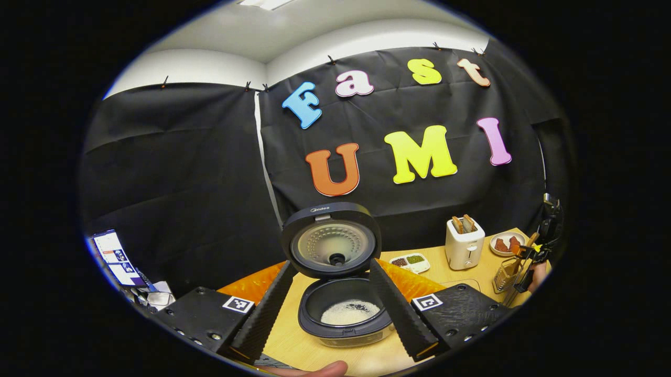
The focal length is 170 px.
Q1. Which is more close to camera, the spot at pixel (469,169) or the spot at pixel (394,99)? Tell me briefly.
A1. That would be the spot at pixel (469,169).

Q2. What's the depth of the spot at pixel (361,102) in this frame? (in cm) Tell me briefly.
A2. Estimated at 78.8 cm.

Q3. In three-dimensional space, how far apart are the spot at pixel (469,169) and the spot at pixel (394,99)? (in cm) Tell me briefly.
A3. 55.3 cm or so.

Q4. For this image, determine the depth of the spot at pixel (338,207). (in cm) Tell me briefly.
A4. Roughly 30.1 cm.

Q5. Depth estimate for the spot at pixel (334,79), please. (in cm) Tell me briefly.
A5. I'd say 81.2 cm.

